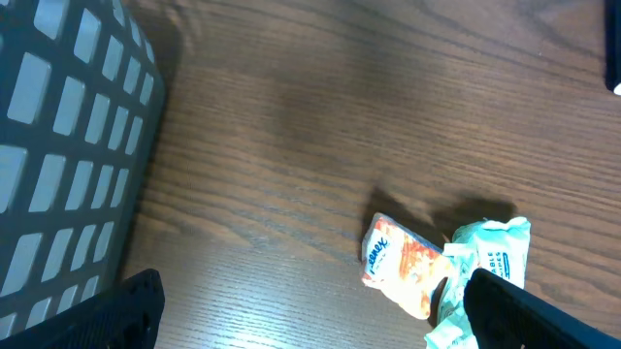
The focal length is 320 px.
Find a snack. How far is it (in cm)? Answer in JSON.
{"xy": [406, 267], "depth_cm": 21.5}
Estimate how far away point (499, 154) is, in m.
0.27
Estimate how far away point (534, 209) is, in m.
0.26
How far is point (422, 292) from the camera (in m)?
0.22
